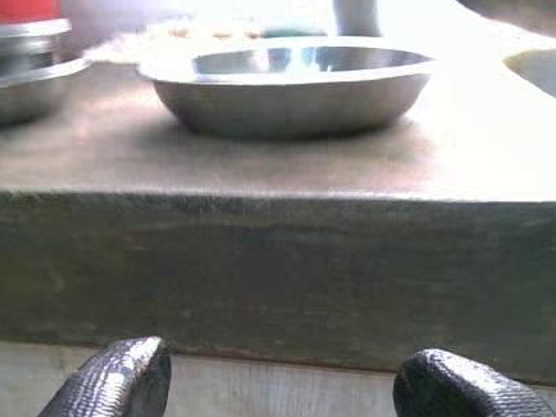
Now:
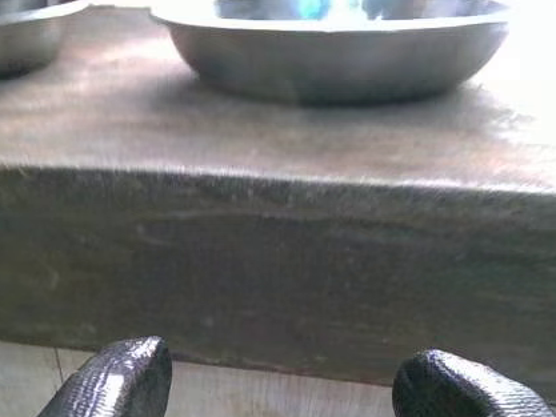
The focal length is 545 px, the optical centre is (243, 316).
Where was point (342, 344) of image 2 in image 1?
[295, 330]
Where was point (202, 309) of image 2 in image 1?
[180, 305]
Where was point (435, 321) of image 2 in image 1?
[366, 307]
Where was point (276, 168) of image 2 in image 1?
[234, 188]
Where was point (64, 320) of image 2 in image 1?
[68, 319]
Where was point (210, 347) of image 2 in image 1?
[188, 337]
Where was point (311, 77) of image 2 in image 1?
[268, 119]
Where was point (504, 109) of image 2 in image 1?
[424, 140]
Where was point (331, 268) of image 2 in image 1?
[280, 265]
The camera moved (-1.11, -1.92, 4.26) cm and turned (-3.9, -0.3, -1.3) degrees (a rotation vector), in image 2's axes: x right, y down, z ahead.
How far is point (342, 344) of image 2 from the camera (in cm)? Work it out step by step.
Same point in image 1: (295, 330)
Lens distortion: small
Corrected for the turn = (295, 330) rotated by (3.9, 0.3, 1.3) degrees = (298, 294)
Shift in y = 294 - 344 = -50 px
Pixels from centre = 294 - 316 = -22 px
Depth = (focal length * move down - pixels from centre * move ahead) / shift = (545 * (-1.92) - (-22) * 4.26) / (-50) = (-1046.4 - (-93.72)) / (-50) = -952.68 / (-50) = 19.1 cm
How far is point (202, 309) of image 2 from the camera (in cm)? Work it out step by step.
Same point in image 1: (180, 305)
Lens distortion: small
Corrected for the turn = (180, 305) rotated by (3.9, 0.3, 1.3) degrees = (183, 266)
Shift in y = 266 - 309 = -43 px
Pixels from centre = 266 - 316 = -50 px
Depth = (focal length * move down - pixels from centre * move ahead) / shift = (545 * (-1.92) - (-50) * 4.26) / (-43) = (-1046.4 - (-213)) / (-43) = -833.4 / (-43) = 19.4 cm
